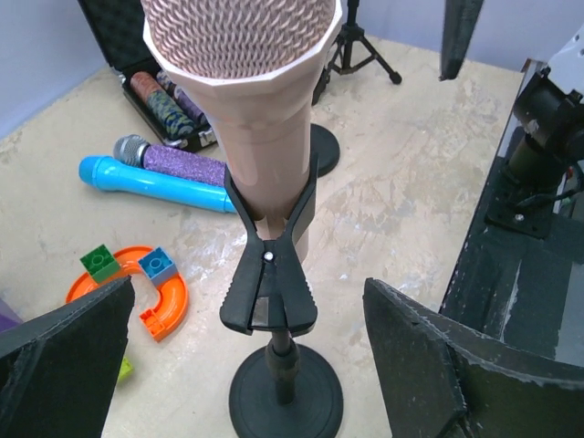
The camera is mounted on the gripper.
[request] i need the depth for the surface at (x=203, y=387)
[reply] 38.7 cm
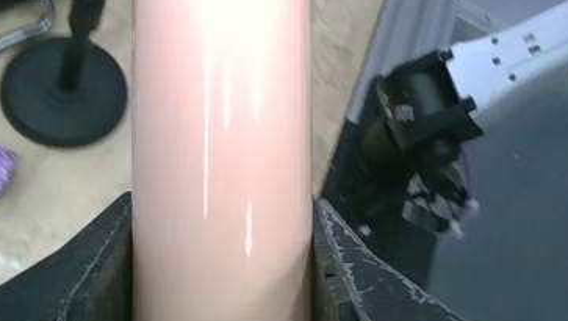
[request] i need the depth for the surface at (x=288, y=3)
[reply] 11.4 cm
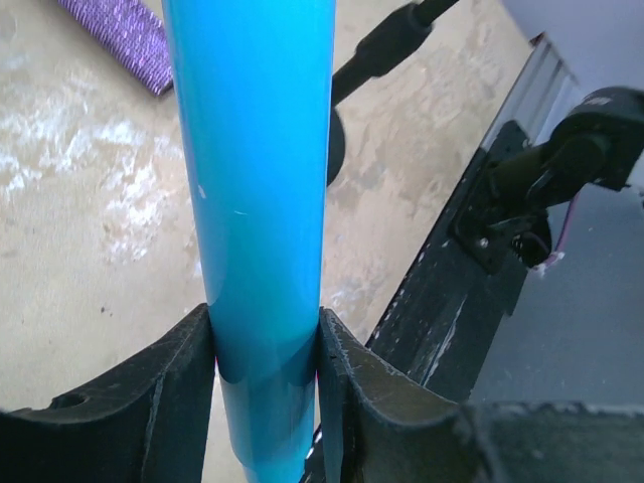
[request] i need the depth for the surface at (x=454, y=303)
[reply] 40.9 cm
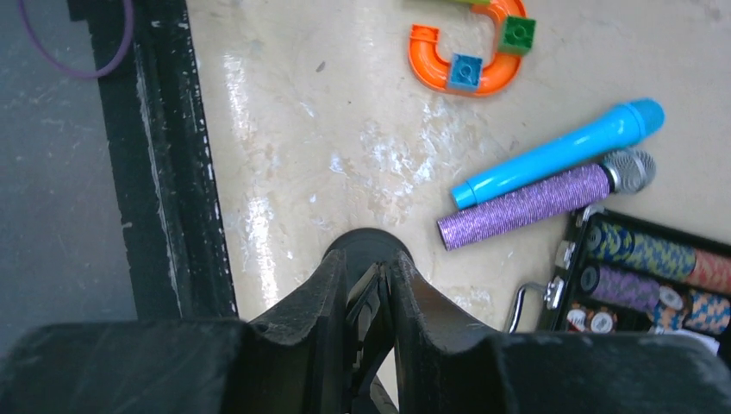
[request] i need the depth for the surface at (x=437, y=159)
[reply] 43.0 cm
